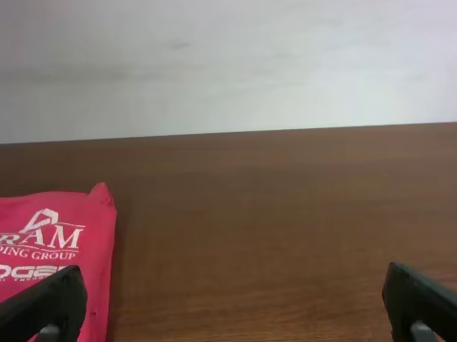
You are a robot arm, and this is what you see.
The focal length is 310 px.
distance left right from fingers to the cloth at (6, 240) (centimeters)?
22.3cm to the left
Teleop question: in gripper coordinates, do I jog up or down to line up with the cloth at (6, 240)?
down
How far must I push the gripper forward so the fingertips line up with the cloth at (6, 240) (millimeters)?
165mm
